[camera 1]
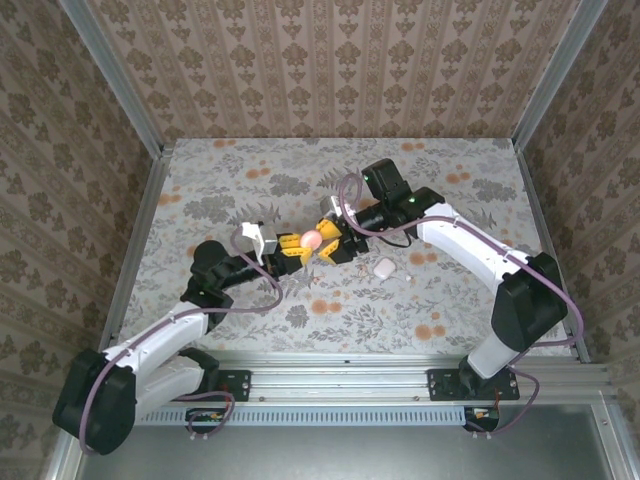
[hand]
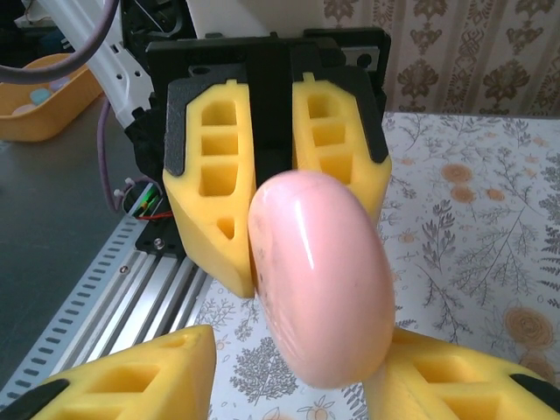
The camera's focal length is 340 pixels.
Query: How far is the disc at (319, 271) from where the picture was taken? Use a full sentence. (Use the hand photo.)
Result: Relative to the camera, the disc at (319, 271) sits at a depth of 6.0 cm.
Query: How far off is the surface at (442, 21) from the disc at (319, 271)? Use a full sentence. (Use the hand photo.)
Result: The segment joining the disc at (319, 271) and the surface at (442, 21) has a length of 61.5 cm.
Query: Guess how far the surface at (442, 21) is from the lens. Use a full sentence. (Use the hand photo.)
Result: The scene depth at the surface at (442, 21) is 53.2 cm.
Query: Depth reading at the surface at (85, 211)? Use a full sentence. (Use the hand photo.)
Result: The surface at (85, 211) appears at a camera distance of 49.4 cm.
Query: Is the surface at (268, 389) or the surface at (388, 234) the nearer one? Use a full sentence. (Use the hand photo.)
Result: Of the surface at (268, 389) and the surface at (388, 234), nearest the camera position is the surface at (268, 389).
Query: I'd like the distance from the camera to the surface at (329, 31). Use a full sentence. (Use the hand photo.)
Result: Along the camera's viewing axis, the surface at (329, 31) is 13.5 cm out.
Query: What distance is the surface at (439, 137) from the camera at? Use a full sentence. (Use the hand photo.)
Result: Looking through the camera, the surface at (439, 137) is about 51.8 cm away.
